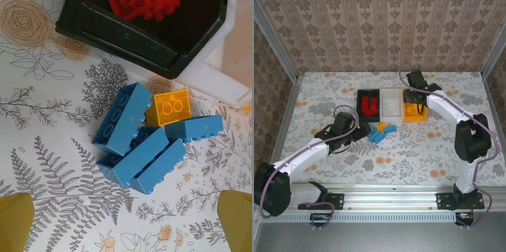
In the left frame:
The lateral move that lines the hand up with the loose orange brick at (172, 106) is 5.0 centimeters to the right.
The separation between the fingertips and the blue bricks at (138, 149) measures 8.6 centimeters.
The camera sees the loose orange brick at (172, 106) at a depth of 21.3 centimeters.
